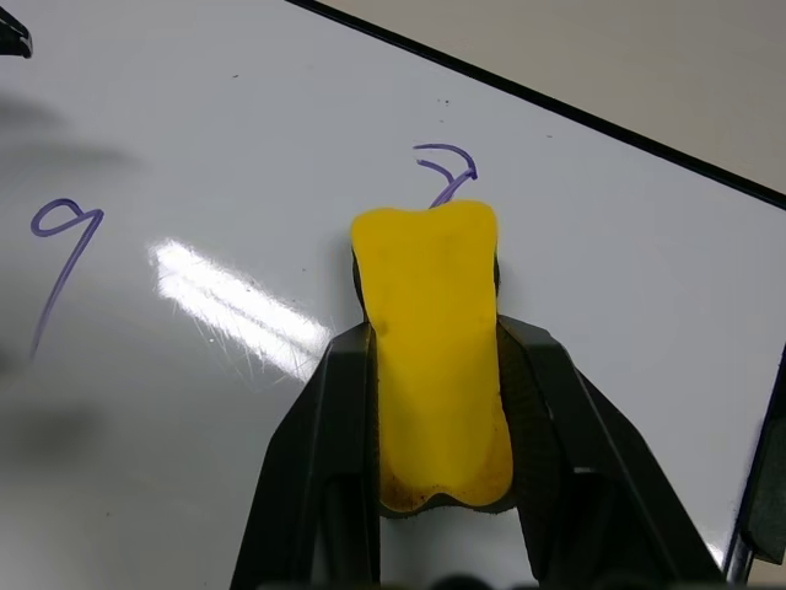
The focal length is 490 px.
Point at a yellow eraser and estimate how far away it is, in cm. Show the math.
Pixel: (424, 261)
Edge pixels: (421, 212), (452, 497)
Apparent span = sqrt((452 - 421)^2 + (497 - 212)^2) = 287 px
Actual span ≈ 6.1 cm
Distance = focal length * actual span / apparent span = 490 * 6.1 / 287 = 10.4 cm
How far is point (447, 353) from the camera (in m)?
0.10
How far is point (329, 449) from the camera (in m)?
0.07
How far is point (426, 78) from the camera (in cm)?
15.7
